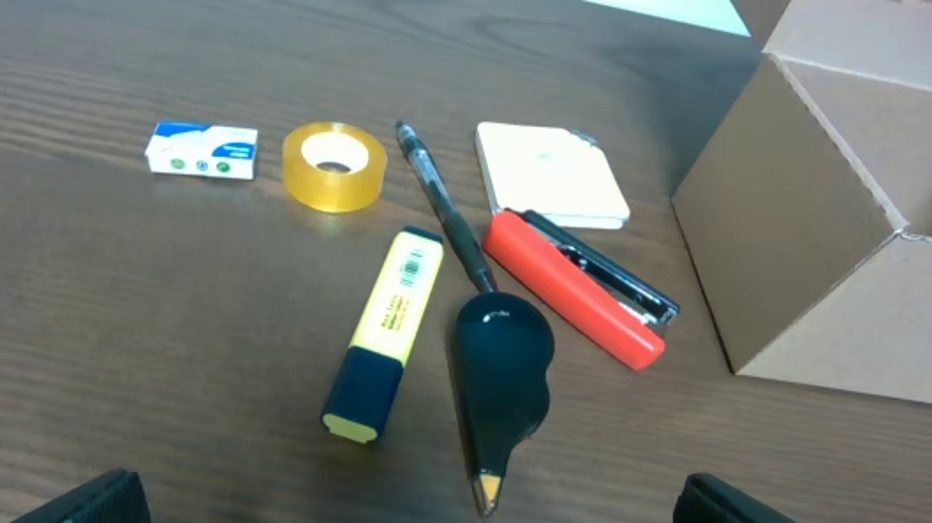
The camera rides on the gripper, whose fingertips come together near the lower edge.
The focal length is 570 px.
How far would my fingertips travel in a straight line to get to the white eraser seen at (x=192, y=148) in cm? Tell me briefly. roughly 25.2 cm
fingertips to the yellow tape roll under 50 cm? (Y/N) Y
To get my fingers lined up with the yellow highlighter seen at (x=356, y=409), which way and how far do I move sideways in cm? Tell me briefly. About 1.8 cm to the left.
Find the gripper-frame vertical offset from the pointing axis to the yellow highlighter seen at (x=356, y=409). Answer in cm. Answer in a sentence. Shift 5.9 cm down.
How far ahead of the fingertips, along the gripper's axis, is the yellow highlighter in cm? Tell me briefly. Something like 10.6 cm.
